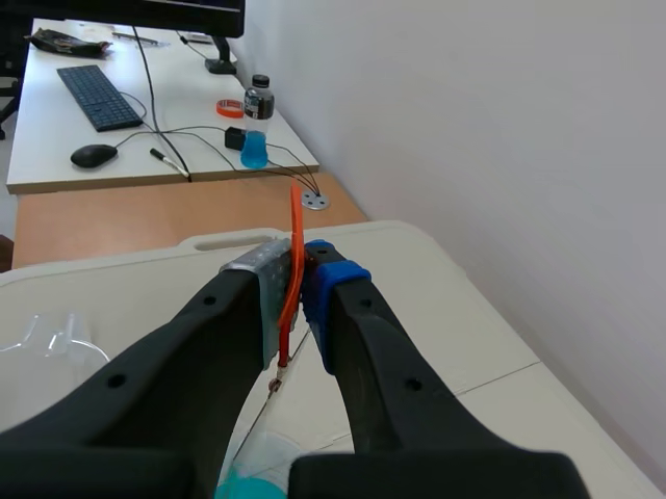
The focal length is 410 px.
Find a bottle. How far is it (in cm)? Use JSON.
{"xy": [260, 99], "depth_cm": 90.9}
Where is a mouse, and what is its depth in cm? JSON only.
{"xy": [91, 156], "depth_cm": 87.8}
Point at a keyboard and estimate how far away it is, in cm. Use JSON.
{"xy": [96, 94], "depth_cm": 110.5}
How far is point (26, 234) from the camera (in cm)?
72.1
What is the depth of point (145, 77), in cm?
127.7
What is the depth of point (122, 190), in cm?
86.6
